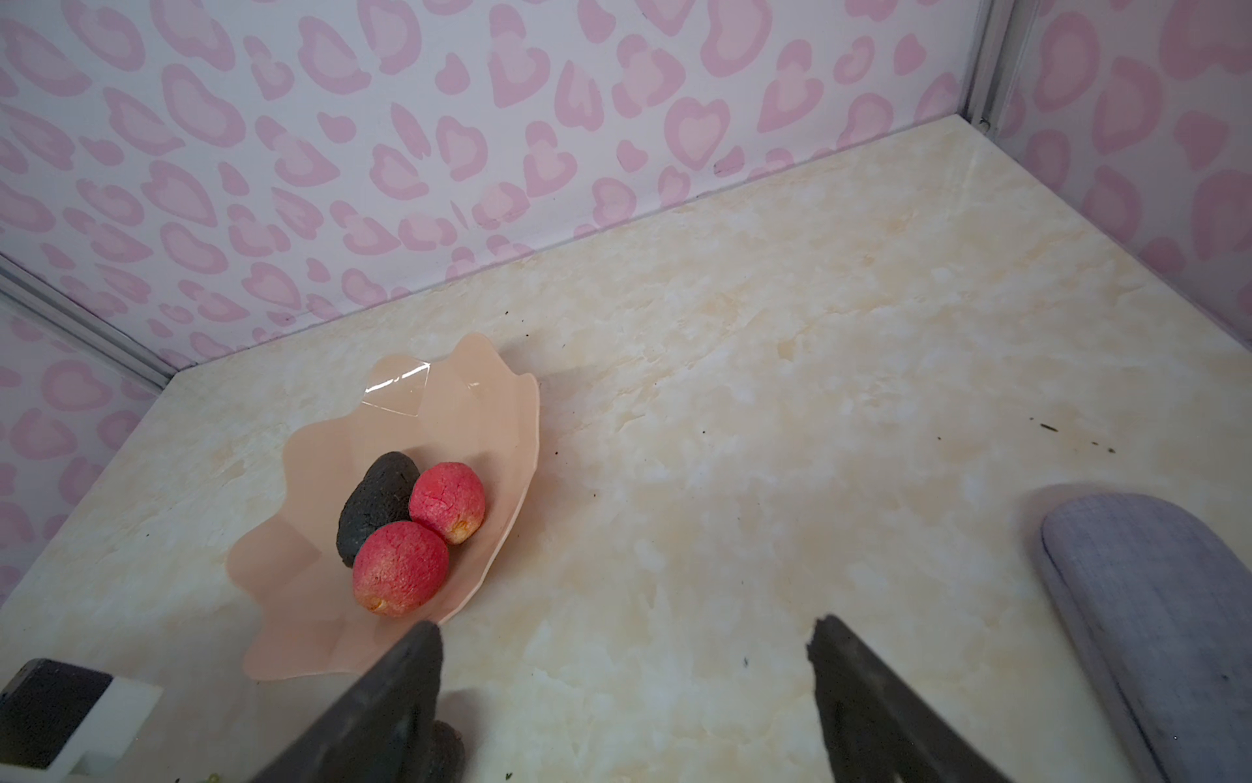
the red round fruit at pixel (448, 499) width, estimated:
2.1 inches
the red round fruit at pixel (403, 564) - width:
2.2 inches
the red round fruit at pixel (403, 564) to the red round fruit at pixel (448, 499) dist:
1.9 inches
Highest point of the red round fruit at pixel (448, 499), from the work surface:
2.2 inches
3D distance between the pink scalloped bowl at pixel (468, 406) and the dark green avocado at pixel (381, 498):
4.0 inches
